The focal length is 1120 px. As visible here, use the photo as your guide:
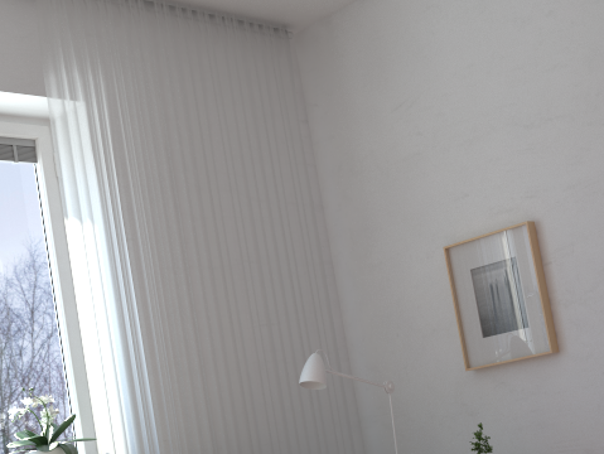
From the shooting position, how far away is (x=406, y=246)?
4826 millimetres

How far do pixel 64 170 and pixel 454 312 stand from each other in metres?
1.65

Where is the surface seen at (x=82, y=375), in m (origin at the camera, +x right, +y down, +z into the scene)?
(-0.84, 0.57, 4.34)

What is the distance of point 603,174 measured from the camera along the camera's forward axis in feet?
13.6

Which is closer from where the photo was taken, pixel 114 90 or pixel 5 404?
pixel 5 404

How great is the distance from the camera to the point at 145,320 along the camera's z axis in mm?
4238

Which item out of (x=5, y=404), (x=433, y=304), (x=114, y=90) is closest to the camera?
(x=5, y=404)

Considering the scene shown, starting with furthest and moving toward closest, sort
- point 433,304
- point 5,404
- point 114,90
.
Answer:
point 433,304, point 114,90, point 5,404

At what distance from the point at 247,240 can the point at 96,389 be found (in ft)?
3.28

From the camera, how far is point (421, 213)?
15.6 feet

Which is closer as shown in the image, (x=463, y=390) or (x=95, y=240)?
(x=95, y=240)

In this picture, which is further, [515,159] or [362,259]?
[362,259]

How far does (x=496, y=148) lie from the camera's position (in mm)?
4499

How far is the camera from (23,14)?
4328 millimetres

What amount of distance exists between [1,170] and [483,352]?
78.7 inches

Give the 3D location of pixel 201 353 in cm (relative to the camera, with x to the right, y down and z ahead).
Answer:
(-39, 49, 438)

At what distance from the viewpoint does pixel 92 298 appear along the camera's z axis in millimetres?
4107

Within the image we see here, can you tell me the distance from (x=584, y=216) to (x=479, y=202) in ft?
1.64

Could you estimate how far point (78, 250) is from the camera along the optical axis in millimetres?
4144

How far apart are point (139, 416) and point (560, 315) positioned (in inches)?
64.5

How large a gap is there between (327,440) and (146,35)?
71.5 inches

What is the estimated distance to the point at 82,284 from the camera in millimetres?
4119

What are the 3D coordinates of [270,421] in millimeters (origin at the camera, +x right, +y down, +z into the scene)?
(-129, 794, 4538)
